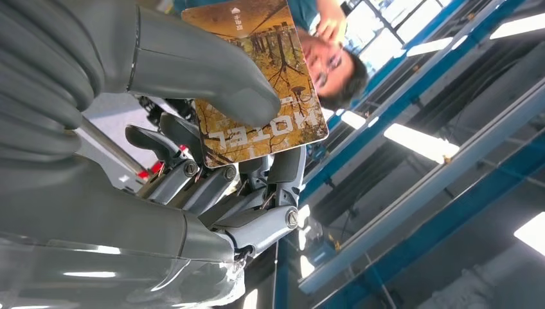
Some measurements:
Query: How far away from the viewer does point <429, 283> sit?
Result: about 79.1 in
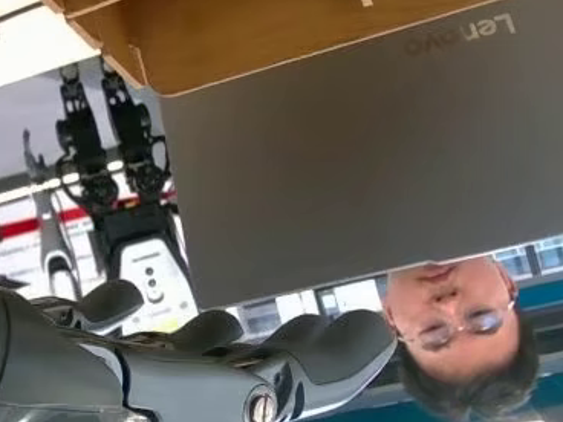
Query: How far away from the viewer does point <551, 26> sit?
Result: about 15.0 in
